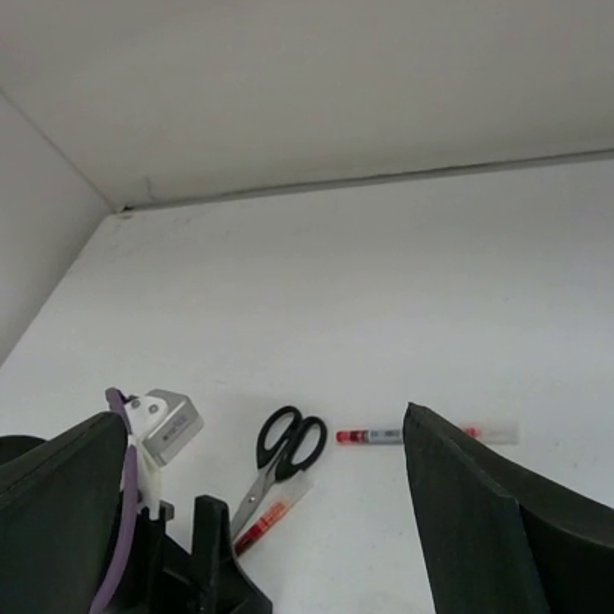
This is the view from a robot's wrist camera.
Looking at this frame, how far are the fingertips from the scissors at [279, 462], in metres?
approximately 0.353 m
